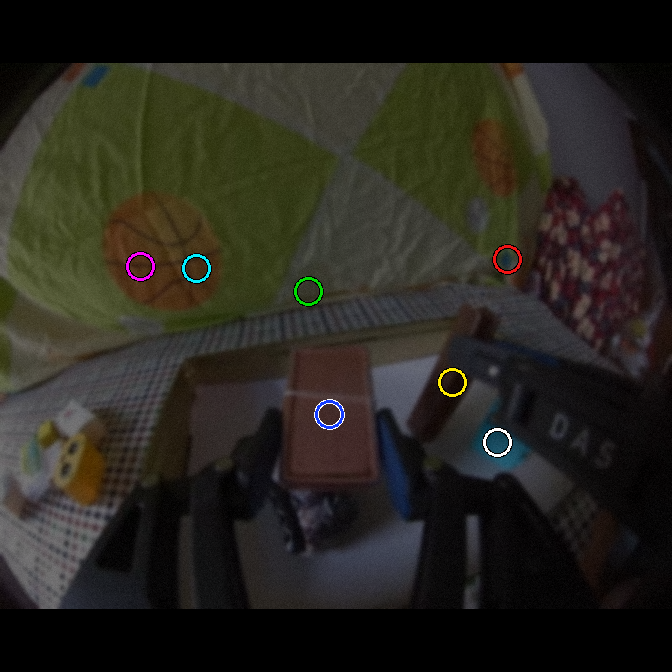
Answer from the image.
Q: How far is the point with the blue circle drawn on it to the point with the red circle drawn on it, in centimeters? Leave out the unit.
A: 50.4
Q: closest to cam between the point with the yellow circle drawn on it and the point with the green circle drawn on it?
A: point with the yellow circle drawn on it
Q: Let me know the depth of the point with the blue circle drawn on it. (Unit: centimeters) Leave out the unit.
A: 11.0
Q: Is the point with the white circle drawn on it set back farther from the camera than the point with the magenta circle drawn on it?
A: no
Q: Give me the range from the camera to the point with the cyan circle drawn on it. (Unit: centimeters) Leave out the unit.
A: 26.5
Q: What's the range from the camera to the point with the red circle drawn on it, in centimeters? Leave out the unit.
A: 39.8
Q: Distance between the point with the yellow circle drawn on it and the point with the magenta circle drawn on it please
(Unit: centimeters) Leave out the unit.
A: 33.2
